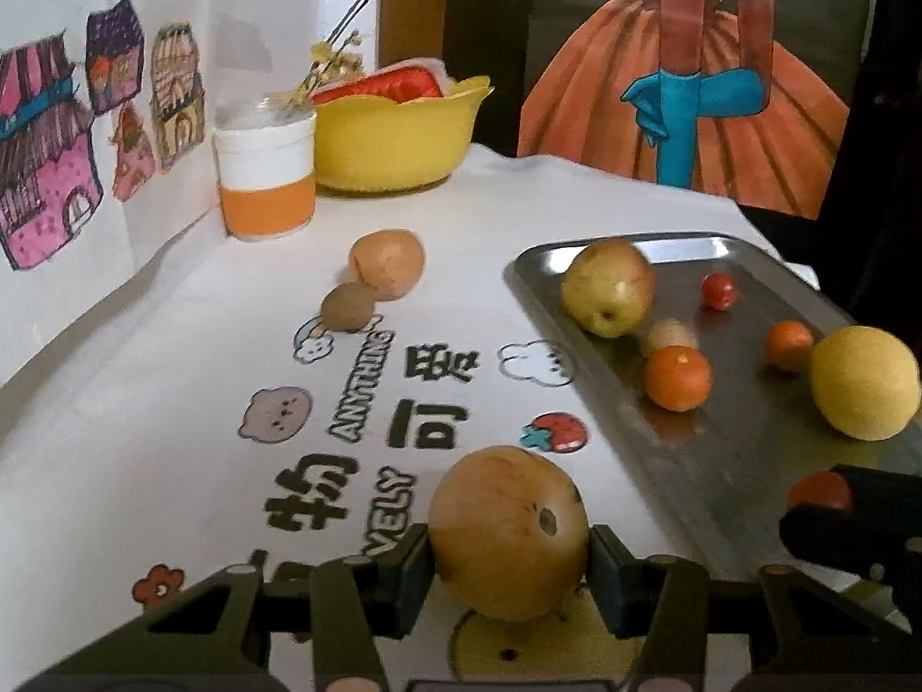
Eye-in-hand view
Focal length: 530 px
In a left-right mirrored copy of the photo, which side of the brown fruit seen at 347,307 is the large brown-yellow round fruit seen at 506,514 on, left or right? Left.
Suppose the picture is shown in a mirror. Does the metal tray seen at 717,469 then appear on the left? Yes.
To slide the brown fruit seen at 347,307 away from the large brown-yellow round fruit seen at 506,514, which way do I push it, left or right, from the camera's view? Left.
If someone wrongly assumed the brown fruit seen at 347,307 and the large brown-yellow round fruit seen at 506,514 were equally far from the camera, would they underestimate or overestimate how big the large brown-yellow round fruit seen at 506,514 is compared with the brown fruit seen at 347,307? Overestimate.
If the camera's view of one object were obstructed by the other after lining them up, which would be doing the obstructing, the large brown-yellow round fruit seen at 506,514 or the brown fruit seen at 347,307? The large brown-yellow round fruit.
